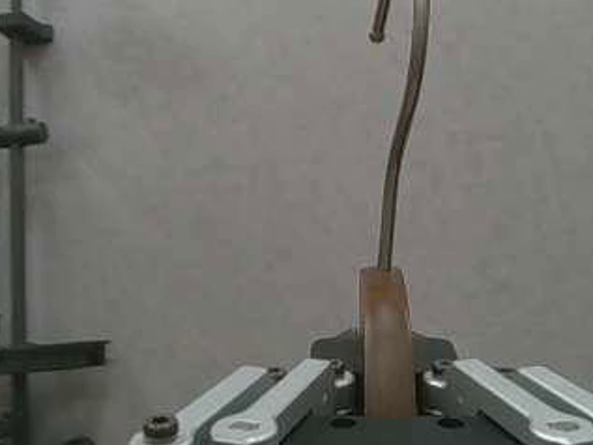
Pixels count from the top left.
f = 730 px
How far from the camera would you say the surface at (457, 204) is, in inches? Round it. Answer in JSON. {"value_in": 45}
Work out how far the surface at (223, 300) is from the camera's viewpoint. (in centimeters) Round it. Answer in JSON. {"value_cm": 120}
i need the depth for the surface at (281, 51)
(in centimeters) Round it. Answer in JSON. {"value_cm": 123}
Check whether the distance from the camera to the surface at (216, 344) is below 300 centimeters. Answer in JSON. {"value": true}
